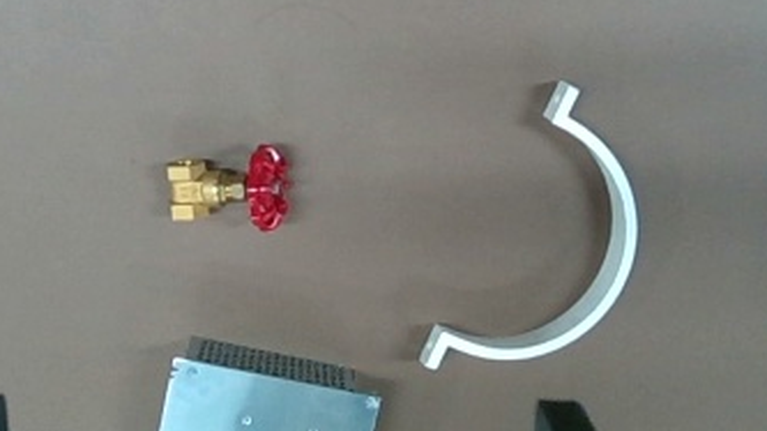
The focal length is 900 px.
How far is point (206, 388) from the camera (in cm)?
54.5
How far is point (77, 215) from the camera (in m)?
0.57
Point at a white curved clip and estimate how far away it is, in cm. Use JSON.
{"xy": [604, 291], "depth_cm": 56.1}
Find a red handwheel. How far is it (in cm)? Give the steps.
Position in the image: (266, 183)
Opposite edges: (267, 146), (267, 231)
Size in the image = 231 - 146 = 85 px
Actual size ~ 5.1 cm
Depth = focal length * actual size / size in the image = 900 * 5.1 / 85 = 54.0 cm
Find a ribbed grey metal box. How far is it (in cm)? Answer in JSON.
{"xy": [266, 429], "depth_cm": 54.9}
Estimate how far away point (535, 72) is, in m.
0.56
